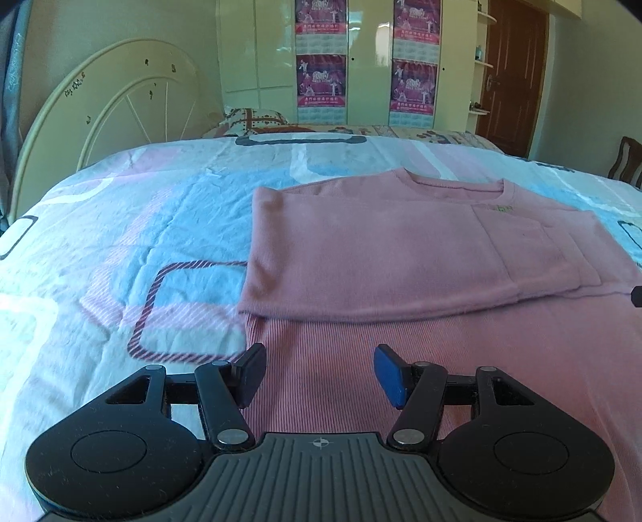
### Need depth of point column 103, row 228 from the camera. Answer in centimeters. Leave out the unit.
30.0

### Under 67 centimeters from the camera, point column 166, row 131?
nope

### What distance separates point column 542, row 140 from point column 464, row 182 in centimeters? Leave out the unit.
357.1

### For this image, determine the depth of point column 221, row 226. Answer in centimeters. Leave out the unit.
30.1

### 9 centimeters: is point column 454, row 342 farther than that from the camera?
yep

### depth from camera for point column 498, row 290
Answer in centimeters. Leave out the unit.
22.3

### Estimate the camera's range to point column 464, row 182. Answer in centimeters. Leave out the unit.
39.3

